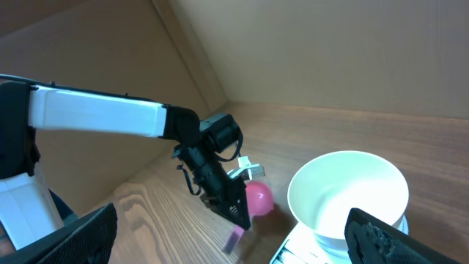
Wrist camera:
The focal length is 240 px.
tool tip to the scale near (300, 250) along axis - 20.5 cm
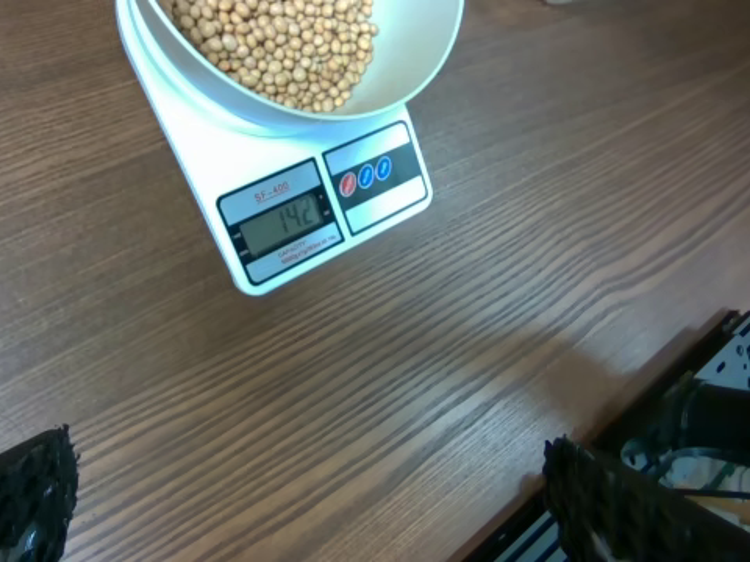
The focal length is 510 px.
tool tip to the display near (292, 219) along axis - 21.6 cm
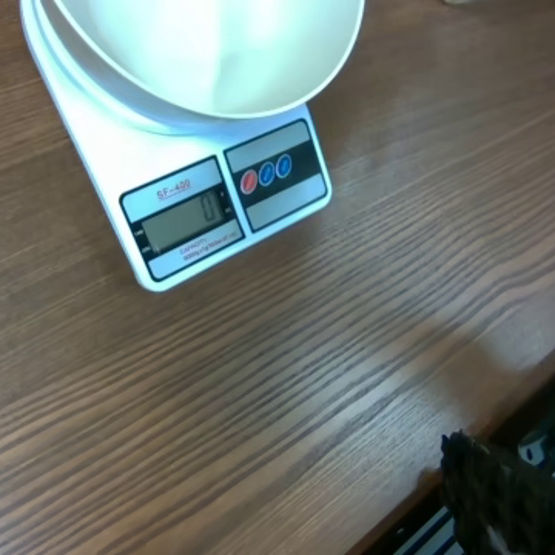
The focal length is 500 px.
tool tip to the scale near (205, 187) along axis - 22.6 cm
